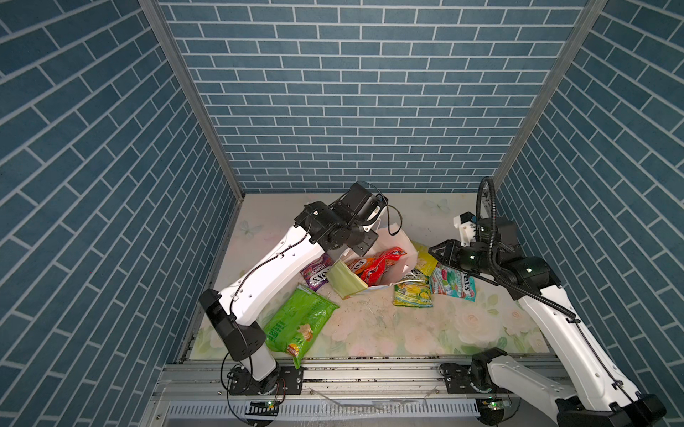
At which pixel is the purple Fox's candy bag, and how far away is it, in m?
(315, 274), 0.943 m
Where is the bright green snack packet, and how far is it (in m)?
(299, 322), 0.825 m
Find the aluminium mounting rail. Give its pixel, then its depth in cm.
(331, 394), 73.8 cm
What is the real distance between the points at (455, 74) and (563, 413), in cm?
90.0
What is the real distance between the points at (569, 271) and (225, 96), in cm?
126.7
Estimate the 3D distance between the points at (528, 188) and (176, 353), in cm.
136.4
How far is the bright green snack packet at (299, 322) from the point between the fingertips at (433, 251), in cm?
46.6
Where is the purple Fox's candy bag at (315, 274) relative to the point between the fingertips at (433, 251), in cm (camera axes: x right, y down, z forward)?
-35.8, 11.2, 21.4
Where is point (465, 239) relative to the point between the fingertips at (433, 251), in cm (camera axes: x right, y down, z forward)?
5.6, -4.0, -8.0
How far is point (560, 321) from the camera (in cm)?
43.7
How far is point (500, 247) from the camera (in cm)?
52.2
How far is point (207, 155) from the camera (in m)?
1.02
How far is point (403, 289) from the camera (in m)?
0.90
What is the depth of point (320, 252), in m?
0.47
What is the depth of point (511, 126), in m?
1.01
